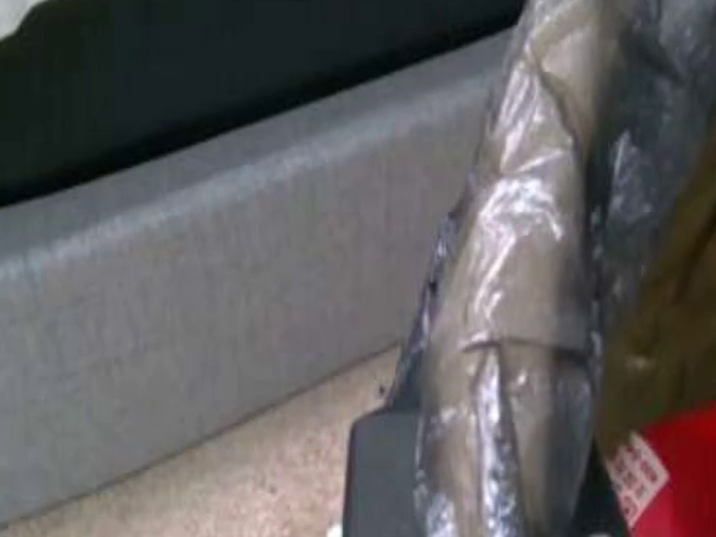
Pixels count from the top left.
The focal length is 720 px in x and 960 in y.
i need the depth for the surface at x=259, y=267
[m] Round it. 0.52 meters.
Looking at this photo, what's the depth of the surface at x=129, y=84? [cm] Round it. 45 centimeters.
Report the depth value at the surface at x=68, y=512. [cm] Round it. 54 centimeters.
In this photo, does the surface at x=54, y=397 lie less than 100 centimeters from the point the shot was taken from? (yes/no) Yes.
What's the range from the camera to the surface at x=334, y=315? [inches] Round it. 23 inches.
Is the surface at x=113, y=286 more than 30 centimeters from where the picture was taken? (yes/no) Yes.
